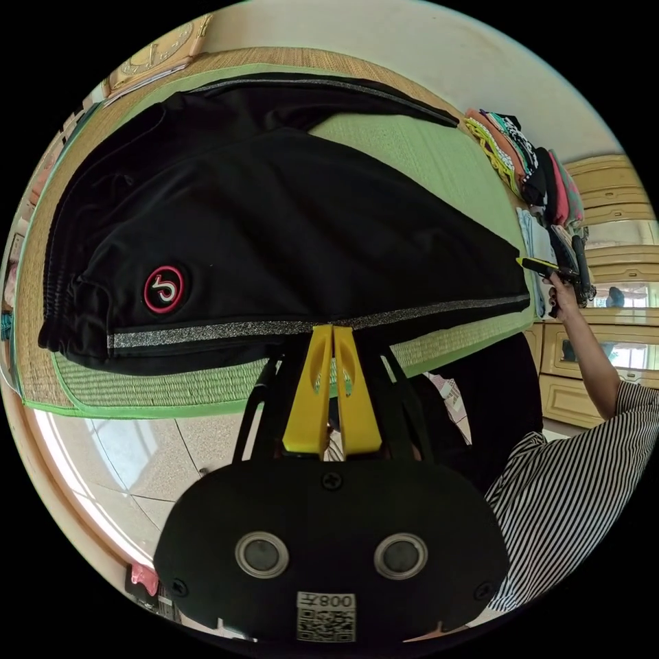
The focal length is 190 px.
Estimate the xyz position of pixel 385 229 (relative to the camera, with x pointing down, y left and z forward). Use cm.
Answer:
(-15.7, -7.7, 25.4)

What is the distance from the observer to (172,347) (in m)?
0.172

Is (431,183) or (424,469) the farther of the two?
(431,183)

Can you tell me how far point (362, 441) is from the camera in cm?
6.4

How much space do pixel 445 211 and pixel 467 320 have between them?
0.218 m

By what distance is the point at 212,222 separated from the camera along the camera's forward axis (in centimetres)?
17.4

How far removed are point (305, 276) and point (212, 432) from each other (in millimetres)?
968

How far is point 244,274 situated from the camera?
0.648 feet

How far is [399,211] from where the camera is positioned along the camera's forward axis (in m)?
0.261

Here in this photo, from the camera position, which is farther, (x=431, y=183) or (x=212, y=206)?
(x=431, y=183)

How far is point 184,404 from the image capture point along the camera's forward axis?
0.600 ft

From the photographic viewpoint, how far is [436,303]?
285 millimetres

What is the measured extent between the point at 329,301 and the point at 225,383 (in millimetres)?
157

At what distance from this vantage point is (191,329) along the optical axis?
0.177 meters

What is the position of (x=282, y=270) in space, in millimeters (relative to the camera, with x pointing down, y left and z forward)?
(-75, 58, 211)

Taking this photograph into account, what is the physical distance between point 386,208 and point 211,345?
30.5cm

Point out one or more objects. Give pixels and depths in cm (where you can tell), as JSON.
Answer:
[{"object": "clock", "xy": [161, 51]}, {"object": "green woven mat", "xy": [425, 158]}, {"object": "black pants", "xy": [274, 220], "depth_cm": 20.2}]

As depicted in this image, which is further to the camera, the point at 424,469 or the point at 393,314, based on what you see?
the point at 393,314
